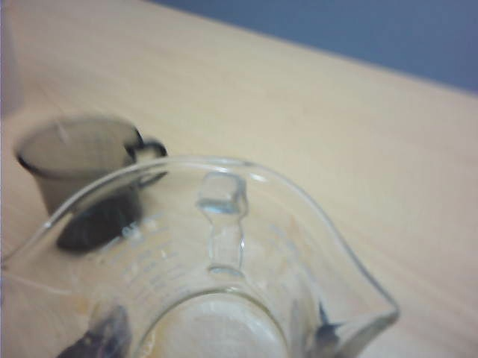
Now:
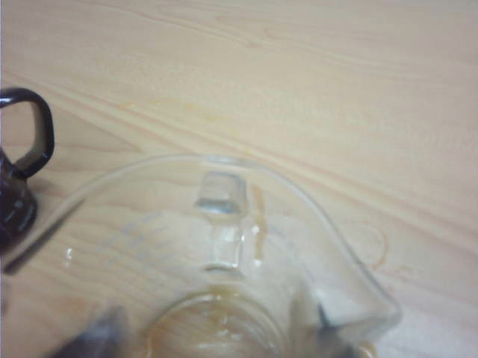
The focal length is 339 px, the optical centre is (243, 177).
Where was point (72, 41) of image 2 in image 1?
[155, 96]
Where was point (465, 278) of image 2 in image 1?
[413, 310]
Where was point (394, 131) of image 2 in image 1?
[384, 207]
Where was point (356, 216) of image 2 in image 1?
[349, 260]
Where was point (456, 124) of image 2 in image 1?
[429, 209]
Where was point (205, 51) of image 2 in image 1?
[253, 121]
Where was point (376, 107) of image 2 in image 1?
[374, 187]
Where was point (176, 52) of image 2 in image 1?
[232, 119]
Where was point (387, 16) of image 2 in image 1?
[394, 115]
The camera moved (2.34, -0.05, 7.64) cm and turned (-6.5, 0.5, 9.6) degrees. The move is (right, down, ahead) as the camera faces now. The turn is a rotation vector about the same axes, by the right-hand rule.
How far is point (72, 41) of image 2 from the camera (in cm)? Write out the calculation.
Match in image 1: (155, 96)
Lens distortion: small
With the camera's turn undone = (155, 96) rotated by (6.5, -0.5, -9.6) degrees = (133, 71)
Shift in x = 133 - 72 = 61 px
Pixels from centre = 133 - 243 = -110 px
Depth = (focal length · move right - pixels from centre · move ahead) / shift = (339 · 2.34 - (-110) · 7.64) / 61 = (793.26 - (-840.4)) / 61 = 1633.66 / 61 = 26.8 cm
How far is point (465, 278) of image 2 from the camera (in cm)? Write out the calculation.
Match in image 1: (413, 310)
Lens distortion: small
With the camera's turn undone = (413, 310) rotated by (6.5, -0.5, -9.6) degrees = (420, 239)
Shift in x = 420 - 465 = -45 px
Pixels from centre = 420 - 243 = 177 px
Depth = (focal length · move right - pixels from centre · move ahead) / shift = (339 · 2.34 - 177 · 7.64) / (-45) = (793.26 - 1352.28) / (-45) = -559.02 / (-45) = 12.4 cm
